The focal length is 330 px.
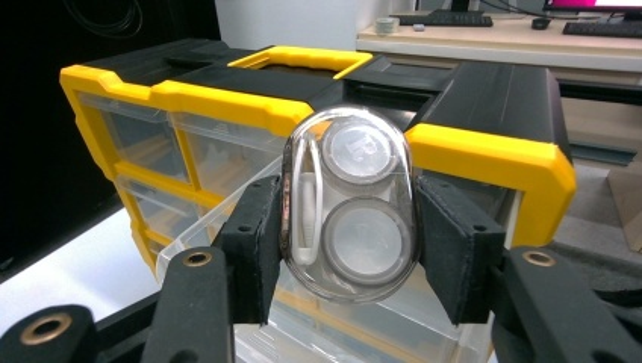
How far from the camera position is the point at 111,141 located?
0.335 meters

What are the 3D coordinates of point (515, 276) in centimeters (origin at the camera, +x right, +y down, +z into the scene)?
(3.7, 1.8, 6.1)

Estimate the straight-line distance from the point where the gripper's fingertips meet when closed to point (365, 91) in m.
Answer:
0.139

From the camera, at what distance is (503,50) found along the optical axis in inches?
43.17

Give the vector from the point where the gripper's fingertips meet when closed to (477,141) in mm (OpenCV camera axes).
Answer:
(62, -24, 36)

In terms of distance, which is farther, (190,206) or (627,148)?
(627,148)

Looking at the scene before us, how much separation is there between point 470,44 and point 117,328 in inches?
51.80

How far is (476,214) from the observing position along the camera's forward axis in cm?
7.5

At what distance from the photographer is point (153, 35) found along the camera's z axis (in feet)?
4.516

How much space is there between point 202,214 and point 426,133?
0.732 ft

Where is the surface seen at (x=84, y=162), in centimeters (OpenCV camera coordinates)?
(-98.5, -7.7, 136.2)

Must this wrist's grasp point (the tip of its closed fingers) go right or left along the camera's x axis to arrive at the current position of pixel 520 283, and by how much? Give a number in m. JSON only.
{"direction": "right", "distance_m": 0.027}

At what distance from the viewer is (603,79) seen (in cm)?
103.6

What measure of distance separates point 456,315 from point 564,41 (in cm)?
139.7

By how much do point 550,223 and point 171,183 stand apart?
297 millimetres

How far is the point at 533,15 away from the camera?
57.08 inches

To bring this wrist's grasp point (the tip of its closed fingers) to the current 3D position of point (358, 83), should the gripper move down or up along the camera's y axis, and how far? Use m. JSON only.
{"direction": "up", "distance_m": 0.075}

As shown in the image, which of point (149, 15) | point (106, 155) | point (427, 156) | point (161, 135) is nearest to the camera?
point (427, 156)

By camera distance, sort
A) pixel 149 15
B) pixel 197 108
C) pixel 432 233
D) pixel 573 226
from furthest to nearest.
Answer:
pixel 573 226, pixel 149 15, pixel 197 108, pixel 432 233

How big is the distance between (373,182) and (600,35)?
1.522 meters

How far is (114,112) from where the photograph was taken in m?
0.306

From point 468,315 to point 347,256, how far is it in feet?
0.099

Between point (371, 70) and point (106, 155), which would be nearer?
point (371, 70)

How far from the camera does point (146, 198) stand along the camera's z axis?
0.335 metres

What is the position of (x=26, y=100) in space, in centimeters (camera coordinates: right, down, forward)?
(-101.9, -28.0, 113.3)

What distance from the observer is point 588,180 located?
172.8 centimetres

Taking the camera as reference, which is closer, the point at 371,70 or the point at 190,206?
the point at 371,70
